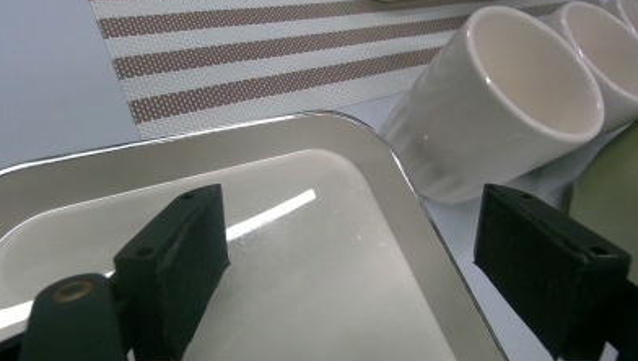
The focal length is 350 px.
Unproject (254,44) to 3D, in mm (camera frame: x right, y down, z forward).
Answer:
(-33, -69, 180)

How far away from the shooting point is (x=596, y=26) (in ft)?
0.589

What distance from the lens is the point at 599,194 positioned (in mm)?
173

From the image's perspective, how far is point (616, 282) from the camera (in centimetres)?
6.5

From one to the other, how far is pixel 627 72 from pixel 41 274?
0.265 metres

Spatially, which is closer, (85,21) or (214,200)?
(214,200)

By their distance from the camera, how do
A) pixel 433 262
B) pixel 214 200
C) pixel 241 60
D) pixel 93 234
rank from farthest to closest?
pixel 241 60
pixel 433 262
pixel 93 234
pixel 214 200

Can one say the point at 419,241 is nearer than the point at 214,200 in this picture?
No

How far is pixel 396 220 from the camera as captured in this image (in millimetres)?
151

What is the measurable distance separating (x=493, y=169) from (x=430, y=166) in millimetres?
25

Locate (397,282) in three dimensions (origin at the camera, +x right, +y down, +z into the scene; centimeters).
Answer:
(3.3, 4.2, 14.7)

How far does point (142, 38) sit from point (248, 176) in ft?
0.270

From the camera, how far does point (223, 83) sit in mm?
163

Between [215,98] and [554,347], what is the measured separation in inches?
5.79

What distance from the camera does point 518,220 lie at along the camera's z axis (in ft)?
0.271

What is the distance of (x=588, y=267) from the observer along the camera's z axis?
6.5 cm

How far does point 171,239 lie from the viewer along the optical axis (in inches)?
2.70
